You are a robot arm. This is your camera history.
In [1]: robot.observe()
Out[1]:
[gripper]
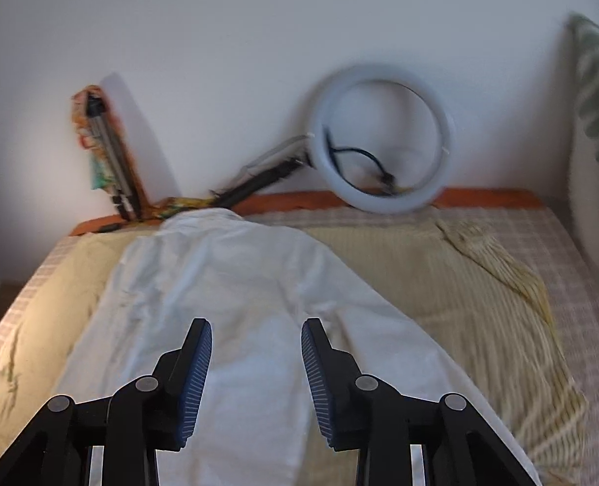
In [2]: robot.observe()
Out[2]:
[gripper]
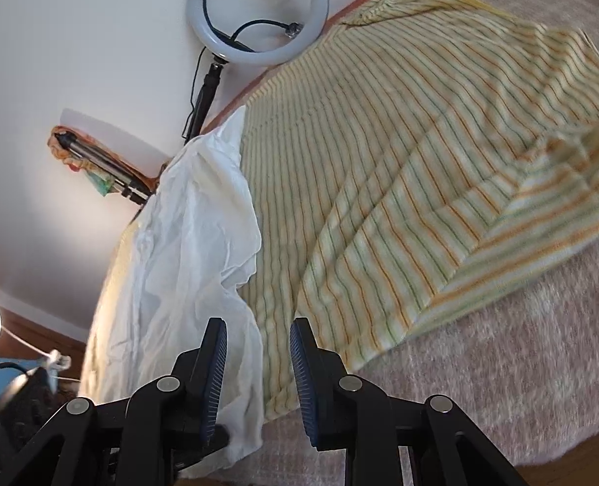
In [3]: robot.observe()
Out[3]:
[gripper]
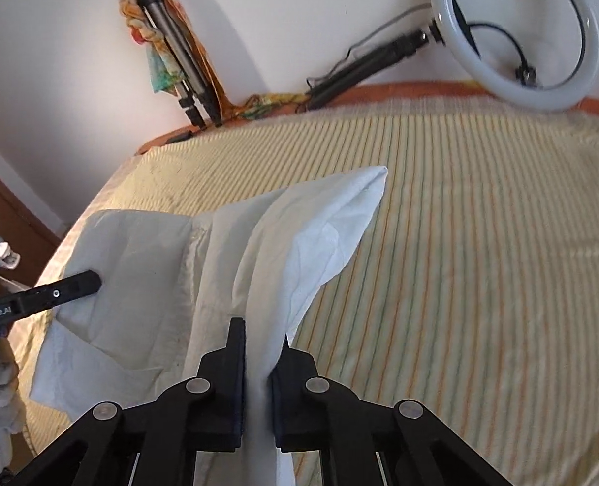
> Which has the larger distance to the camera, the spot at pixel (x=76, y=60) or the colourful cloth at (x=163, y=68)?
The spot at pixel (x=76, y=60).
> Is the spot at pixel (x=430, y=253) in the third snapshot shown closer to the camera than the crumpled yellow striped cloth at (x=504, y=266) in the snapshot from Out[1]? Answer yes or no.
Yes.
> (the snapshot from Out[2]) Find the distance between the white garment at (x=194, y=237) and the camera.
Approximately 31.6 centimeters.
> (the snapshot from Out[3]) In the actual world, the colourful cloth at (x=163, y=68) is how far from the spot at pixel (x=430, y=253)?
Approximately 47.5 centimeters.
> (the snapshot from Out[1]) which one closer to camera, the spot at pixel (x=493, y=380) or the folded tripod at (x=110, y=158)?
The spot at pixel (x=493, y=380).
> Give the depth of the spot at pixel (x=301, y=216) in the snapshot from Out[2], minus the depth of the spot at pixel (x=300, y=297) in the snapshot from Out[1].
-11.8 centimeters.
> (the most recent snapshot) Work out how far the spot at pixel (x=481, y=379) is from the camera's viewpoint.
Approximately 13.3 centimeters.
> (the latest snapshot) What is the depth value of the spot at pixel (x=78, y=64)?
Approximately 47.6 centimeters.
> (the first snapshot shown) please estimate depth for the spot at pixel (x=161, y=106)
Approximately 48.5 centimeters.
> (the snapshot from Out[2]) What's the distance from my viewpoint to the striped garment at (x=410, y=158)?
Approximately 17.6 centimeters.
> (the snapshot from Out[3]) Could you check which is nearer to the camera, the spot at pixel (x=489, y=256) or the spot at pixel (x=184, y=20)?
The spot at pixel (x=489, y=256).
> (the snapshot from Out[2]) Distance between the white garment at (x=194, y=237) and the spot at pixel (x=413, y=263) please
Approximately 24.0 centimeters.
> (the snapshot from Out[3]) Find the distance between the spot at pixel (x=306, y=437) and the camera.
Approximately 6.6 centimeters.
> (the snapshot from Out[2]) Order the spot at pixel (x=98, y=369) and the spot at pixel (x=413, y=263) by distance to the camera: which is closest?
The spot at pixel (x=413, y=263).
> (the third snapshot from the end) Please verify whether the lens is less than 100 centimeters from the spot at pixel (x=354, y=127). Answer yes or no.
Yes.
